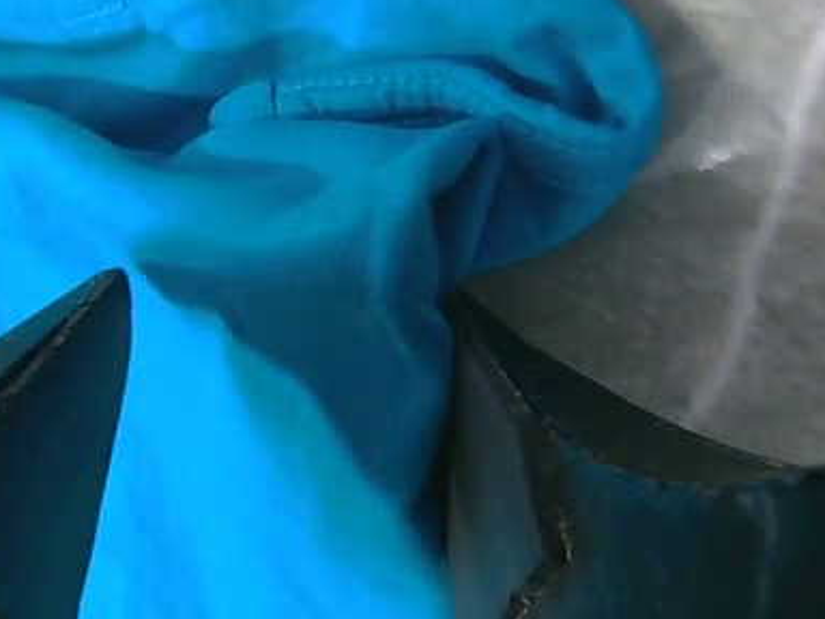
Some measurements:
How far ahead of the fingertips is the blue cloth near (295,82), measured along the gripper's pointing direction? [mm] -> Estimated 24 mm.
